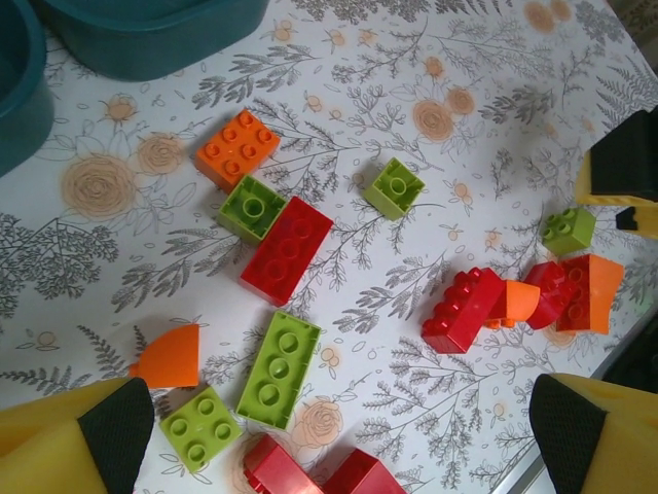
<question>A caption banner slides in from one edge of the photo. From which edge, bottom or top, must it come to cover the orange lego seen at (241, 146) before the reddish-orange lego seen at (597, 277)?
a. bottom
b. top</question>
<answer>b.</answer>
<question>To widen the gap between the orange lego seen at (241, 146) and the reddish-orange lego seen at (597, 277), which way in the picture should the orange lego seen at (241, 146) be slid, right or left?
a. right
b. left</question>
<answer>b.</answer>
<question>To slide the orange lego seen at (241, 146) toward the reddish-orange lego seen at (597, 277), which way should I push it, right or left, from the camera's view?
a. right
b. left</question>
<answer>a.</answer>
